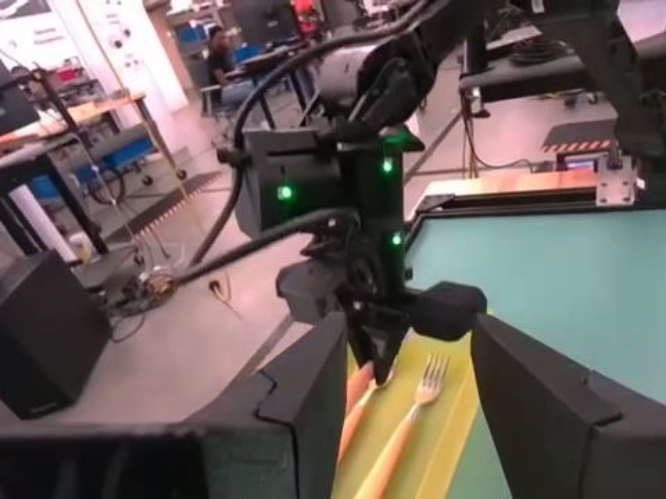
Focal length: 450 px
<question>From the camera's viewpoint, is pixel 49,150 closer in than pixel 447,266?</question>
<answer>no</answer>
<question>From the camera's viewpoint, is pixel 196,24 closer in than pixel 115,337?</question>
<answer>no</answer>
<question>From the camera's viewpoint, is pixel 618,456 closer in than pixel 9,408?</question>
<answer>yes</answer>
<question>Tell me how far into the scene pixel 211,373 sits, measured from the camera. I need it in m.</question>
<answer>2.11 metres</answer>
